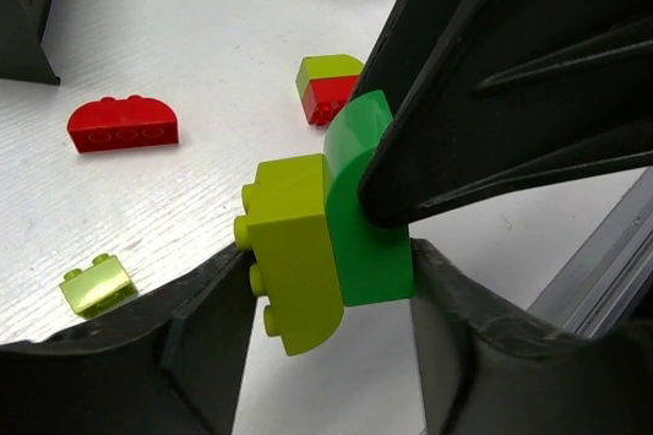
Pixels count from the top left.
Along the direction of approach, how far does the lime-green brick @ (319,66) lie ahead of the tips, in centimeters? Moving straight along its axis, the tool tip reaches the level of the lime-green brick @ (319,66) after 21.3 centimeters.
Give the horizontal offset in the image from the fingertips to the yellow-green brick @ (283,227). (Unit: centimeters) Measured sideways from the fingers, the position of the yellow-green brick @ (283,227) is 1.0 centimeters left.
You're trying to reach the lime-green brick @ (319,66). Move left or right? Compared with the jaws, the lime-green brick @ (319,66) is off to the left.
